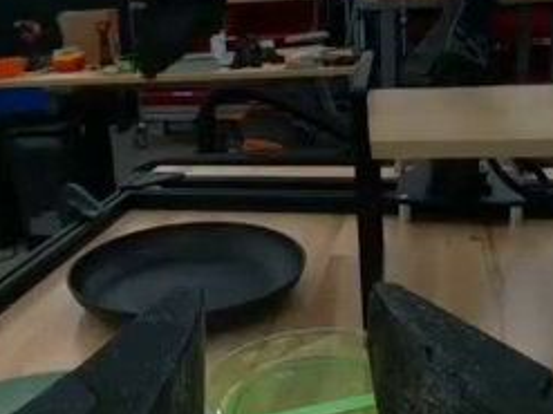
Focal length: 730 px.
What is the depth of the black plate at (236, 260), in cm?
64.9
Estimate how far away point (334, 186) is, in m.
0.818
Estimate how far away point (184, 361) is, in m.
0.082
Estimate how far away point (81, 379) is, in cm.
7.4
